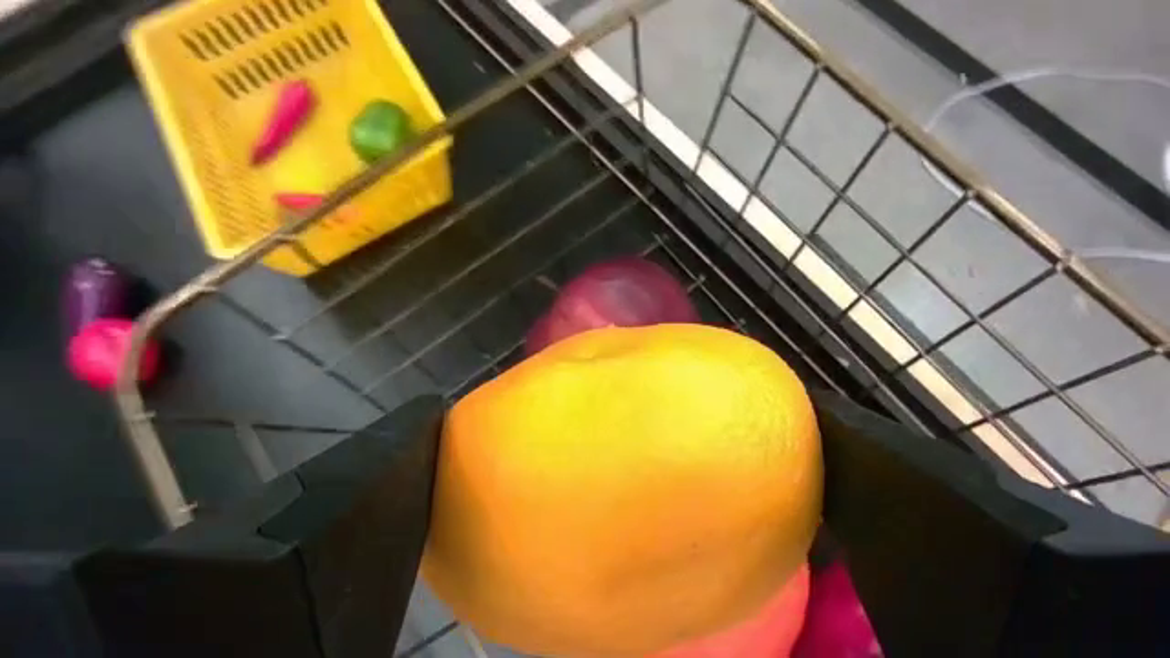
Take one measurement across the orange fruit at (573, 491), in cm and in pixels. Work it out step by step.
Real span ≈ 5.8 cm
Edge pixels: (436, 491), (819, 491)
Apparent span = 819 - 436 = 383 px
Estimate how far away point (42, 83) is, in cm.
34.1
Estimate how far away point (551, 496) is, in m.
0.078
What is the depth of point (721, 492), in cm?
7.9
